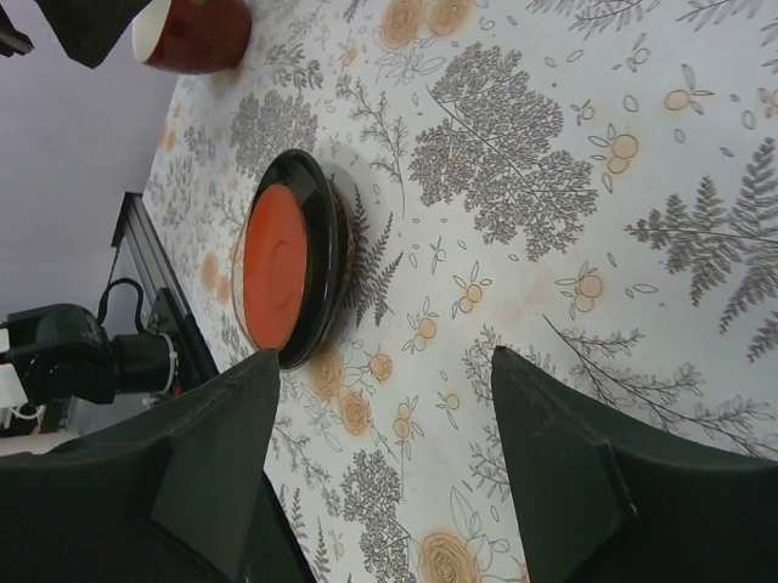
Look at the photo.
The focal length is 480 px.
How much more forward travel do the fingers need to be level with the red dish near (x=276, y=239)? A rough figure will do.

18 cm forward.

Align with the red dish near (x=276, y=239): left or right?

The red dish near (x=276, y=239)? left.

